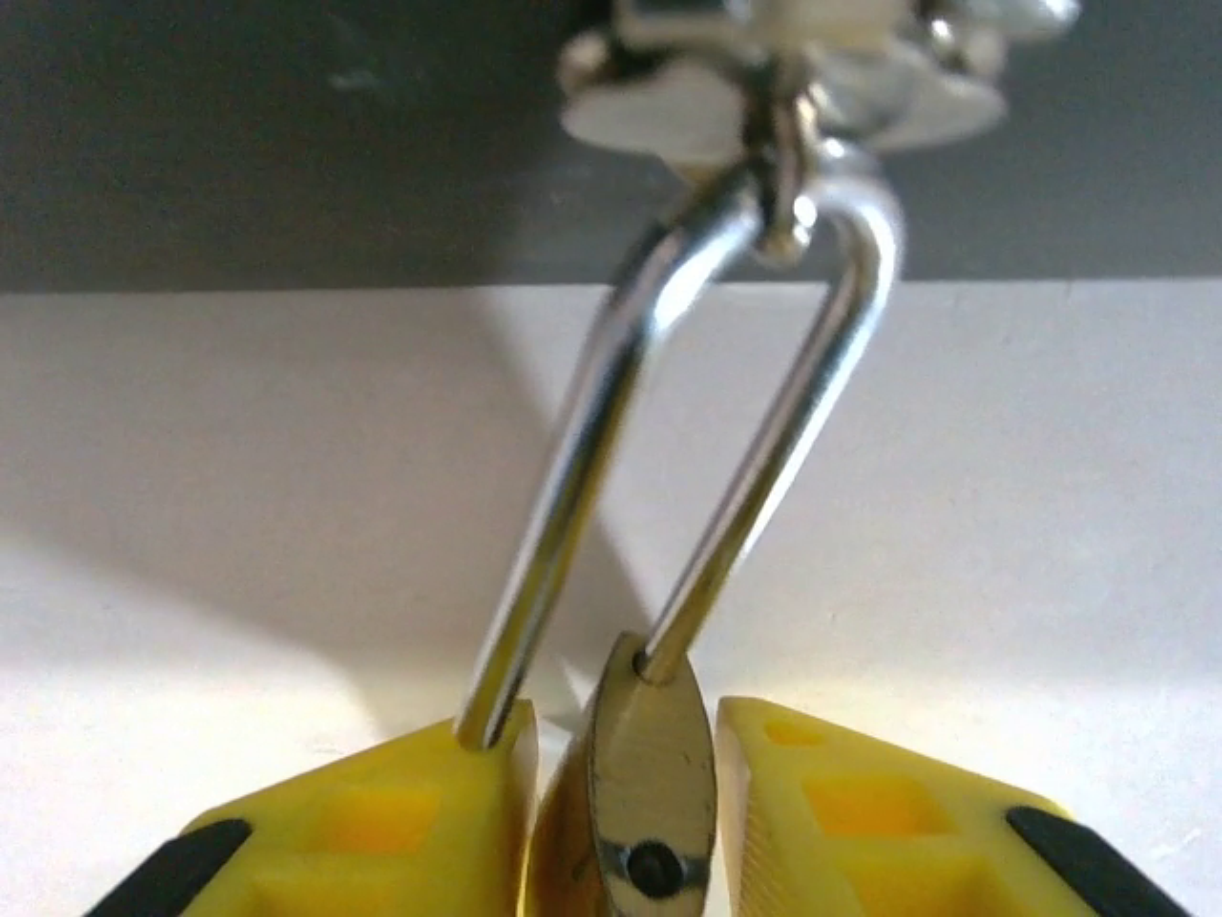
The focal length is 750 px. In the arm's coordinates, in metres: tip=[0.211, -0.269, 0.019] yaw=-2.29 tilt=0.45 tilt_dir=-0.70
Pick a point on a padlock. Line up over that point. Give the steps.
Padlock: pixel (650, 793)
Where the gripper would land: (624, 737)
Offset right in the picture ≈ 0.003 m
Offset up in the picture ≈ 0.003 m
Picture right, in the arm's axes = (cos(yaw), sin(yaw)) = (cos(-2.29), sin(-2.29)) = (-0.659, -0.752)
Picture up, in the arm's axes = (-sin(yaw), cos(yaw)) = (0.752, -0.659)
Move = offset right * picture right + offset up * picture up = 0.003 * (-0.659, -0.752) + 0.003 * (0.752, -0.659) = (0.000, -0.004) m
Goal = tip + move = (0.211, -0.269) + (0.000, -0.004) = (0.211, -0.273) m
Distance to move = sqrt(0.000^2 + (-0.004)^2) = 0.004 m
Lined up already (within 0.02 m)? 0.004 < 0.02, so yes
